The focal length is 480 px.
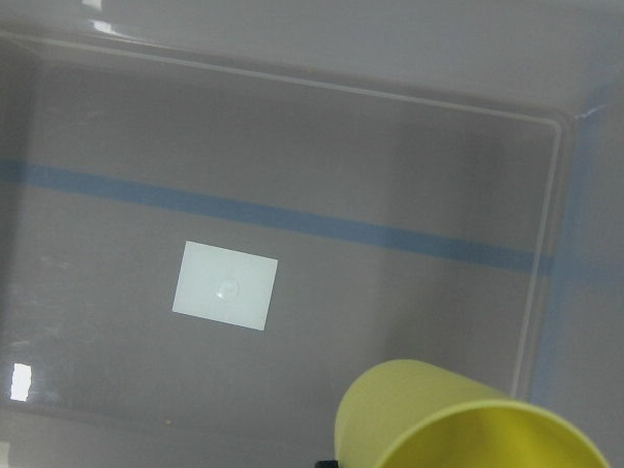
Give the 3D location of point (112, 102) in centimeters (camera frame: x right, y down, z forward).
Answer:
(-9.4, -6.2, 22.5)

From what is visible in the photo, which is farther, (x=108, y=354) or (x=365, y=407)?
(x=108, y=354)

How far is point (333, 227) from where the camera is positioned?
22.7 cm

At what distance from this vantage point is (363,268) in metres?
0.23

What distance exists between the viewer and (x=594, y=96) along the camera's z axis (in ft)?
0.68

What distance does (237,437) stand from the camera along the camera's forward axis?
0.755 feet

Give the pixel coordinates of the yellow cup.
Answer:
(464, 427)

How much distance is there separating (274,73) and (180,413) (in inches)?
6.58

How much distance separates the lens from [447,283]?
228 millimetres

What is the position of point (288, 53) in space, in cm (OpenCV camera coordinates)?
(-1.0, -8.1, 21.4)

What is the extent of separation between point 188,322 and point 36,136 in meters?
0.11

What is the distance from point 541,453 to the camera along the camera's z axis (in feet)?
0.62

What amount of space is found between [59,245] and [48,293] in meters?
0.02

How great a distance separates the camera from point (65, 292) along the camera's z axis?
0.23m

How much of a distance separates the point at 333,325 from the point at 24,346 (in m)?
0.15

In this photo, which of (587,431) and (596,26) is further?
(587,431)

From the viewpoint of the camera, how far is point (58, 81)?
0.736 feet

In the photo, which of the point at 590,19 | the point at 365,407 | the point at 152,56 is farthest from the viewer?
the point at 152,56
